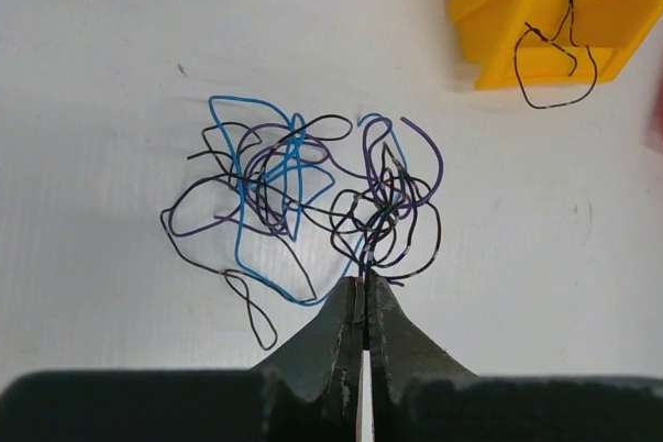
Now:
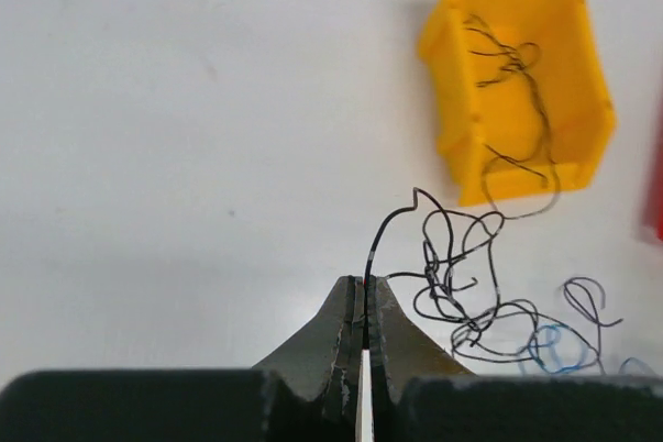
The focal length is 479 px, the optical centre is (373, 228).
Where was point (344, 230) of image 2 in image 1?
[335, 111]
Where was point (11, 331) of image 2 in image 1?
out of view
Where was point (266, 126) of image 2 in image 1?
out of view
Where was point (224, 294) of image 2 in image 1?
[177, 189]
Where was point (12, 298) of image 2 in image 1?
out of view
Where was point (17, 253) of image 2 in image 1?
out of view
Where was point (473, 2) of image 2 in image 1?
out of view
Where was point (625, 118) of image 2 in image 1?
hidden
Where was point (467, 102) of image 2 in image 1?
out of view
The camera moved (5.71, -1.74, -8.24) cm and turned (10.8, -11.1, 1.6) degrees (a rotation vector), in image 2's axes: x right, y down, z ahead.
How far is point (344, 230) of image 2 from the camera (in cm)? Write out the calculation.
Match in image 1: (335, 111)
Lens distortion: small
Without the rotation = (335, 111) rotated by (-10.8, 11.1, -1.6) degrees = (426, 203)
Shift in x = 426 − 344 = 82 px
Pixels from centre = 426 − 373 = 53 px
Depth = (focal length × move right − pixels from centre × move ahead) ÷ shift = (479 × 5.71 − 53 × (-8.24)) ÷ 82 = (2735.09 − (-436.72)) ÷ 82 = 3171.81 ÷ 82 = 38.7 cm
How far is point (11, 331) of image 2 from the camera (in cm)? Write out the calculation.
Match in image 1: out of view, so can't triangulate
Depth by eye ≈ 33.1 cm
